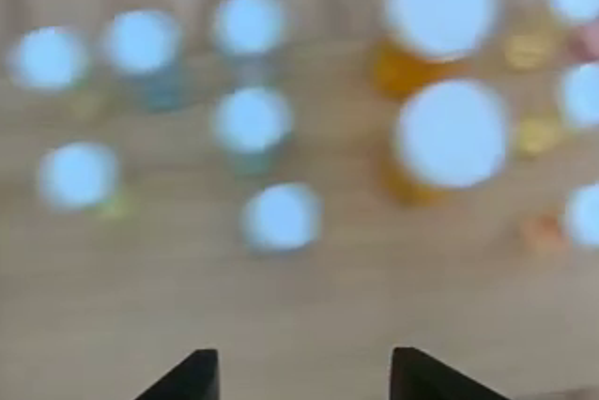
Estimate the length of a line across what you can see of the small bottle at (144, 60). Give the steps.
Real span ≈ 2.8 cm
Edges: (109, 63), (176, 58)
Span in the image = sqrt((176 - 109)^2 + (63 - 58)^2) = 67 px
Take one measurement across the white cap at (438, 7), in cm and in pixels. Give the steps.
Real span ≈ 4.7 cm
Edges: (385, 7), (498, 7)
Span in the image = 498 - 385 = 113 px
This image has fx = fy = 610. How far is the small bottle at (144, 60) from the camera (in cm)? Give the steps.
Depth = focal length * real span / span in the image = 610 * 2.8 / 67 = 25.5 cm
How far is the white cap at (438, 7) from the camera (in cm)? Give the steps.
Depth = focal length * real span / span in the image = 610 * 4.7 / 113 = 25.4 cm
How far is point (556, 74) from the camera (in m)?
0.319
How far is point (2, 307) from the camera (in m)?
0.310
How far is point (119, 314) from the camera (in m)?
0.310
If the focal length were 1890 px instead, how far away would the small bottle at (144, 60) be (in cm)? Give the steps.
Depth = focal length * real span / span in the image = 1890 * 2.8 / 67 = 79.0 cm
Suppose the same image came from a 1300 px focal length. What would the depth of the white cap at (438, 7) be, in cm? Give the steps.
Depth = focal length * real span / span in the image = 1300 * 4.7 / 113 = 54.1 cm
